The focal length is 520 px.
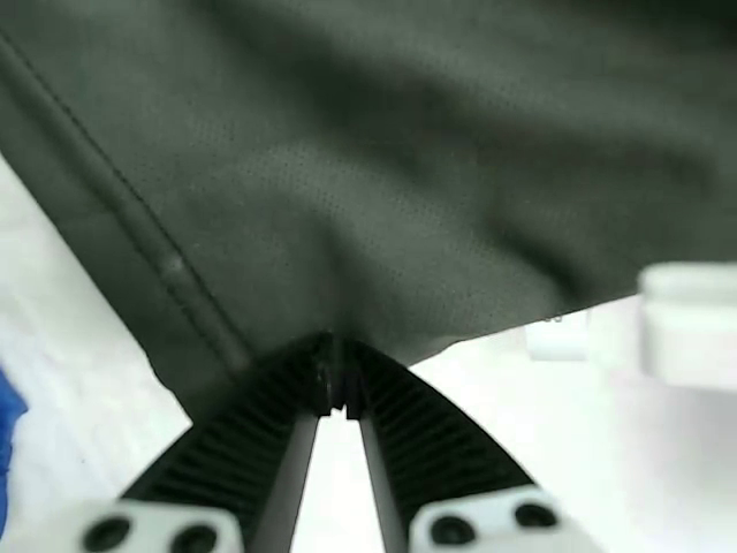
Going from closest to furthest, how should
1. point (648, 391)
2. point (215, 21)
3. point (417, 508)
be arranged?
point (417, 508), point (215, 21), point (648, 391)

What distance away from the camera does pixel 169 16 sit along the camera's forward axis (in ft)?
0.37

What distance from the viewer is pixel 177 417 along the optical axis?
6.16 inches

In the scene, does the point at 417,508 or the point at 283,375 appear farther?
the point at 283,375

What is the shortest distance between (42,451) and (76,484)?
0.052 feet

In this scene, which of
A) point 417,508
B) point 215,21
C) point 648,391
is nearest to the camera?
point 417,508

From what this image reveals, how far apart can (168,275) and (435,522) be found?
87 millimetres

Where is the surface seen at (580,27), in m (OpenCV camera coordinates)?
(0.047, -0.055, 0.114)

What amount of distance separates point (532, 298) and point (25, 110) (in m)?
0.13

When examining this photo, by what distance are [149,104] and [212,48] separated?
0.062 feet

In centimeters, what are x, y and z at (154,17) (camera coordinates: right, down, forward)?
(-4.6, -5.5, 11.2)

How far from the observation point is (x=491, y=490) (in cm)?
8.1

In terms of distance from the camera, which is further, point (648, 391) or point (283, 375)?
point (648, 391)

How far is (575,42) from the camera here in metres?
0.12

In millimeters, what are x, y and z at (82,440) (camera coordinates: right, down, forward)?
(-88, 50, 160)

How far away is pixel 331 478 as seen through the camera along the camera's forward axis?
167mm

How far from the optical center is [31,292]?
0.452 feet

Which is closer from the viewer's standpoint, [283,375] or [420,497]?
[420,497]

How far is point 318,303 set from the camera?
134 millimetres

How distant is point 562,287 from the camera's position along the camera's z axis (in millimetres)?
135

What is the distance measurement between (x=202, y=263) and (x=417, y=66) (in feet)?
0.22

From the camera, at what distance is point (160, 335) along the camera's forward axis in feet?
0.44

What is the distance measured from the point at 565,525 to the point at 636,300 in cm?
8.3
